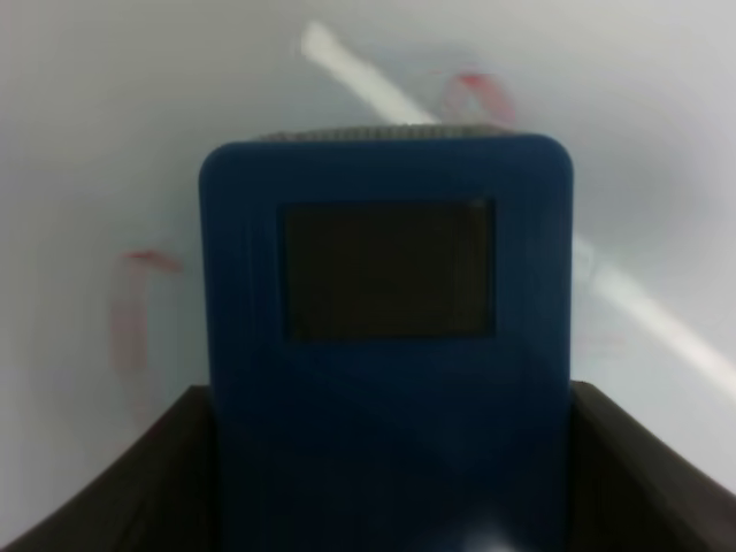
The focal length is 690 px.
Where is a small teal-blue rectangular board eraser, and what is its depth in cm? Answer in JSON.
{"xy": [386, 334], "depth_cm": 9.8}
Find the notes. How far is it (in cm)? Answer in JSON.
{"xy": [478, 99], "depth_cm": 13.0}
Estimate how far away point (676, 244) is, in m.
0.136
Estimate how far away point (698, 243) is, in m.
0.136
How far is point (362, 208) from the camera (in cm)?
9.6
